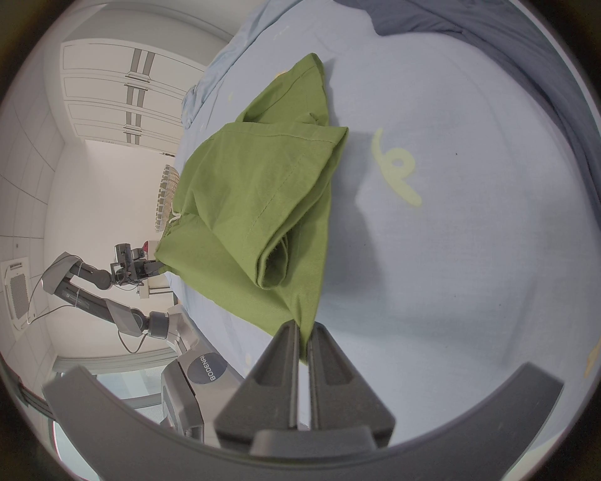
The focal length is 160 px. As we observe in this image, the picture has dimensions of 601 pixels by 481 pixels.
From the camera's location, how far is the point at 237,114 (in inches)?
9.32

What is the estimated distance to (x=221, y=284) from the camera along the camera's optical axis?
0.161m

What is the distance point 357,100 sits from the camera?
9.5cm

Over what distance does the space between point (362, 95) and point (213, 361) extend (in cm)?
41.5

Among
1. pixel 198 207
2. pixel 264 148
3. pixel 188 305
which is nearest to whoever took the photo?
pixel 264 148

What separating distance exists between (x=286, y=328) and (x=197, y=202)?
222mm

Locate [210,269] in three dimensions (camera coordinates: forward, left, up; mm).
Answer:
(177, 108, -34)

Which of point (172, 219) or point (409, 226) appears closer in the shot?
point (409, 226)

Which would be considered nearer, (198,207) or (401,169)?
(401,169)

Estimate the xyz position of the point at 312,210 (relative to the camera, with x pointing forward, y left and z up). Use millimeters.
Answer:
(103, -8, 19)

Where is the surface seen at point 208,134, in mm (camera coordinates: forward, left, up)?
(350, 245, 284)

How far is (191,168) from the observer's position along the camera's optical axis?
251 millimetres

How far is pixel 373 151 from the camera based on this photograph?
0.088m

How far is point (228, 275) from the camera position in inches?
6.21

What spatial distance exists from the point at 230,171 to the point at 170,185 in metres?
0.482

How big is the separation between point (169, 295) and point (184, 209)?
354.9cm

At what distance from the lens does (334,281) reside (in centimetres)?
10.2

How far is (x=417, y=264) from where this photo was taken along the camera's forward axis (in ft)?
0.234

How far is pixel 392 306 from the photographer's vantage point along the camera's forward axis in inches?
3.05

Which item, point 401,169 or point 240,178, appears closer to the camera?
point 401,169

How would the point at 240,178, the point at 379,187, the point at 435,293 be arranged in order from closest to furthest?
the point at 435,293, the point at 379,187, the point at 240,178

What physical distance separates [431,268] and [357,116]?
109 mm

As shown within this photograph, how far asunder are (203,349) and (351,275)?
0.349 metres
